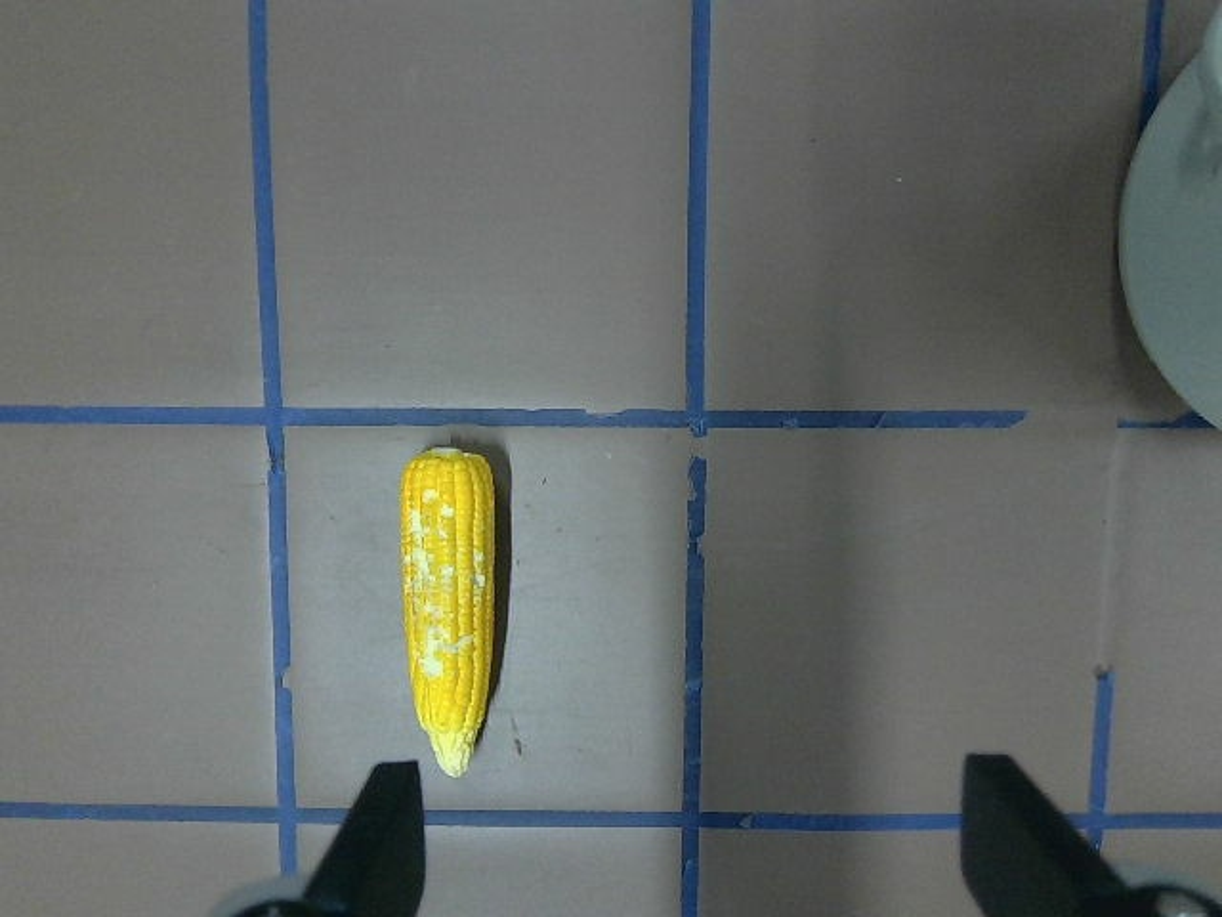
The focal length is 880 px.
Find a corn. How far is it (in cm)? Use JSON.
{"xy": [447, 482], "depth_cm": 46.3}
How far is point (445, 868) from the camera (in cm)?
52.6
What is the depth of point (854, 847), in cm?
52.1
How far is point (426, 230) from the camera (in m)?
0.482
